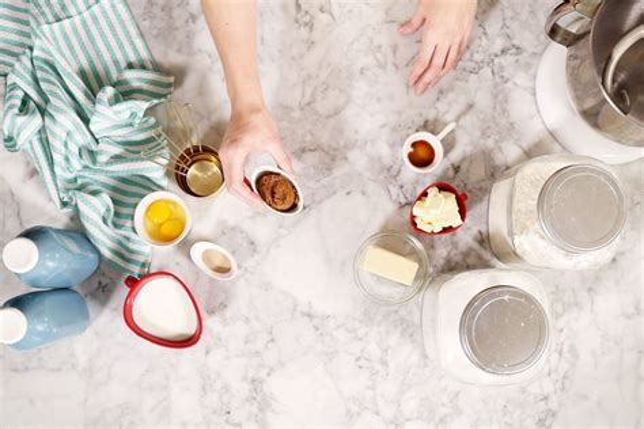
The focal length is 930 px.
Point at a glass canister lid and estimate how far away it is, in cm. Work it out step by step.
Pixel: (582, 208)
Opposite edges: (557, 171), (606, 245)
Size in pixels = √((606 − 557)² + (245 − 171)²) = 89 px
Actual size ≈ 13.6 cm
Depth = focal length × actual size ÷ size in pixels = 930 × 13.6 ÷ 89 = 142.1 cm
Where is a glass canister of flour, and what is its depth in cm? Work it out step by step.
Pixel: (557, 213)
Opposite edges: (488, 223), (624, 204)
Size in pixels = √((624 − 488)² + (223 − 204)²) = 137 px
Actual size ≈ 21.2 cm
Depth = focal length × actual size ÷ size in pixels = 930 × 21.2 ÷ 137 = 143.9 cm
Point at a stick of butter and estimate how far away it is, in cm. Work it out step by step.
Pixel: (389, 265)
Opposite edges: (364, 255), (415, 276)
Size in pixels = √((415 − 364)² + (276 − 255)²) = 55 px
Actual size ≈ 9.2 cm
Depth = focal length × actual size ÷ size in pixels = 930 × 9.2 ÷ 55 = 155.6 cm
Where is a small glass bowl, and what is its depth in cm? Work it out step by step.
Pixel: (387, 285)
Opposite edges: (364, 292), (421, 245)
Size in pixels = √((421 − 364)² + (292 − 245)²) = 74 px
Actual size ≈ 13.0 cm
Depth = focal length × actual size ÷ size in pixels = 930 × 13.0 ÷ 74 = 163.4 cm
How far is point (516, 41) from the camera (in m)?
1.672
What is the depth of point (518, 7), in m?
1.673
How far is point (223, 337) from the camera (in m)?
1.653
